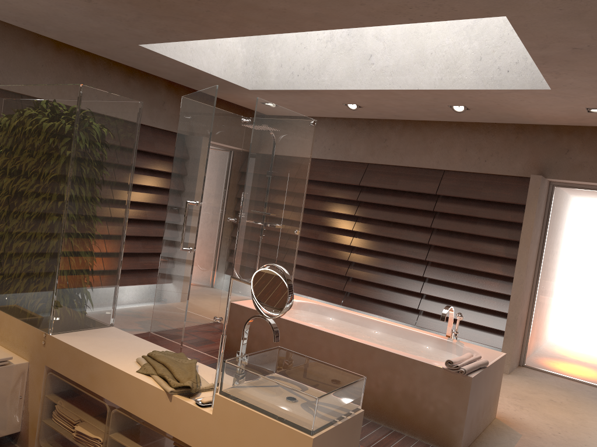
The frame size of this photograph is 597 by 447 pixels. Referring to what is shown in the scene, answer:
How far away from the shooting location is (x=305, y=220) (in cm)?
680

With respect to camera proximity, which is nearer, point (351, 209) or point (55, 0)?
point (55, 0)

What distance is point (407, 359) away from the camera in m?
3.40

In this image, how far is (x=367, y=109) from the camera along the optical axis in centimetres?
562

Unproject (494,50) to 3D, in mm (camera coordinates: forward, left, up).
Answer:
(4070, -1540, 1361)

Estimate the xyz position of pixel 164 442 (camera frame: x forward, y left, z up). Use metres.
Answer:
(2.20, 0.57, -0.93)

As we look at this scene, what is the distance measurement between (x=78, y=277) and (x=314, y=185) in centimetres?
452

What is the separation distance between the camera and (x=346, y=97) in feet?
16.9

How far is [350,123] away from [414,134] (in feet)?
2.92

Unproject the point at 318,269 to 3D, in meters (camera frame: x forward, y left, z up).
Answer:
(6.76, -0.26, -0.61)

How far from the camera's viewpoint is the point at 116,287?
8.96 feet

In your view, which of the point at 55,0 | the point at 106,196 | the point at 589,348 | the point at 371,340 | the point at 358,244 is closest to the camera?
the point at 106,196

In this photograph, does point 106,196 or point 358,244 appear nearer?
point 106,196

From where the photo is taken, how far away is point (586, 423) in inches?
161

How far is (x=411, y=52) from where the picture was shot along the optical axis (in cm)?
446

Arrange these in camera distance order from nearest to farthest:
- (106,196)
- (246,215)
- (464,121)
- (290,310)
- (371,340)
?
(106,196) < (371,340) < (246,215) < (290,310) < (464,121)

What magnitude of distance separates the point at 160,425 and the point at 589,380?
478cm

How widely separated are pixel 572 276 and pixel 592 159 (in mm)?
1205

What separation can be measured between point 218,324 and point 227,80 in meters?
2.51

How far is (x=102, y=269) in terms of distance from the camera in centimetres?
265

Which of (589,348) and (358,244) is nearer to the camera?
(589,348)

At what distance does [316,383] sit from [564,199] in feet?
14.5

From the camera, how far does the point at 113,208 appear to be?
2.65 metres
